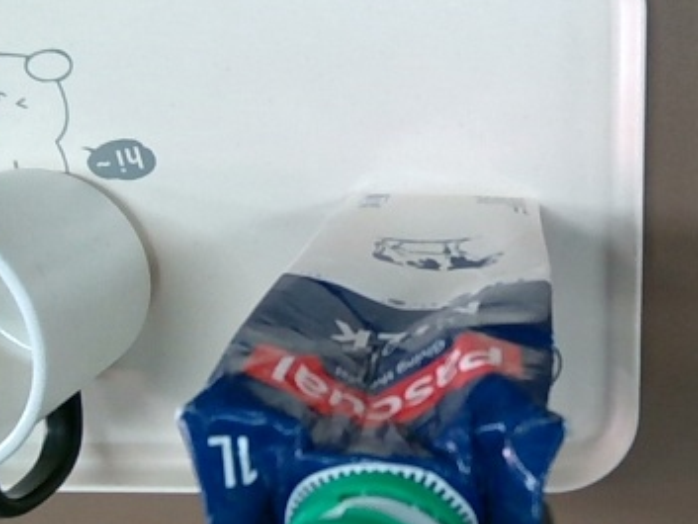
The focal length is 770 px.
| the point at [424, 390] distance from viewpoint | 131 millimeters |
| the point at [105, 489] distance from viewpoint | 348 millimeters |
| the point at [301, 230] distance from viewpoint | 309 millimeters |
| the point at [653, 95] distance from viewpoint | 271 millimeters |
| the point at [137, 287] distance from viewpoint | 312 millimeters |
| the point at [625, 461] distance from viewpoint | 308 millimeters |
